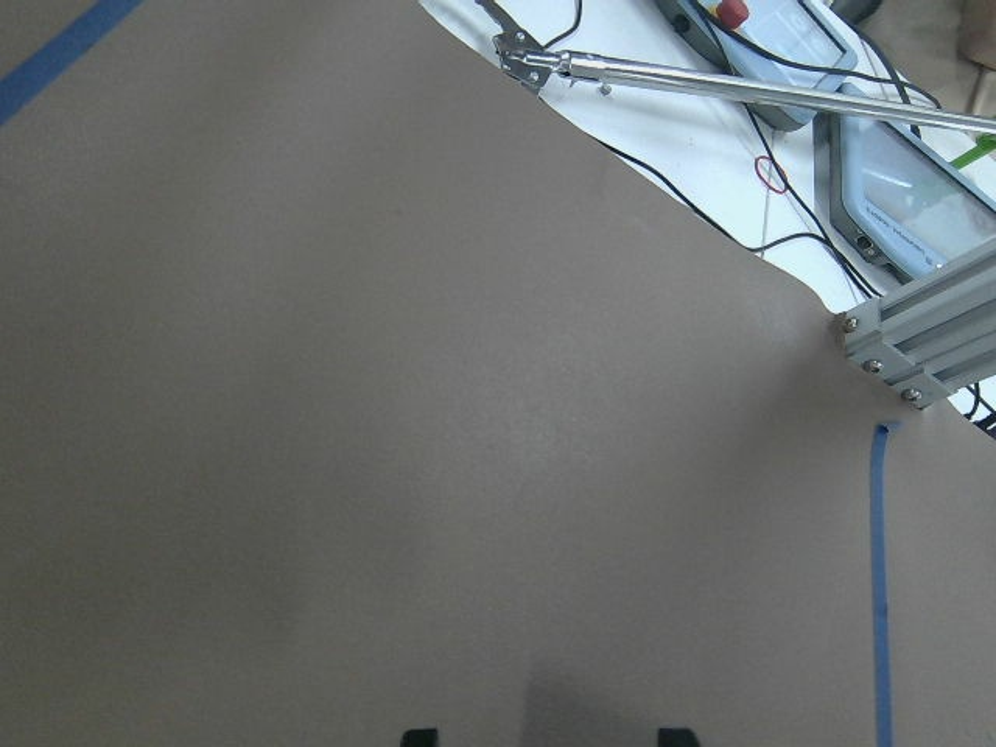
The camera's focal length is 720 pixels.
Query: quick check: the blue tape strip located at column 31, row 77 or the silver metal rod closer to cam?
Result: the blue tape strip
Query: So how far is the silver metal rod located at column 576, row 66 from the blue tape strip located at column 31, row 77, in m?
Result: 0.38 meters
